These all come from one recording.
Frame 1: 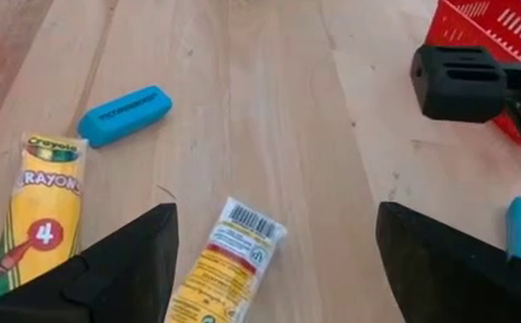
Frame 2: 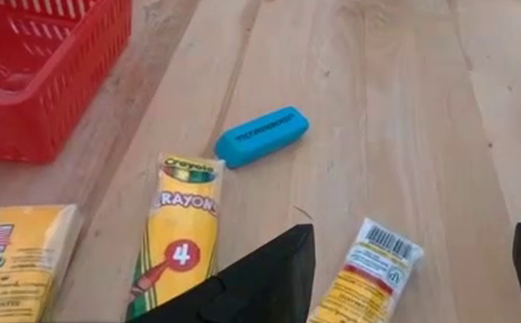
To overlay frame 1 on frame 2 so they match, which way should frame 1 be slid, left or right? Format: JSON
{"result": "right"}
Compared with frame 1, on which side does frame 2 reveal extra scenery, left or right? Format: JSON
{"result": "left"}
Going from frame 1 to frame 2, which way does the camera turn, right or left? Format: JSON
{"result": "left"}
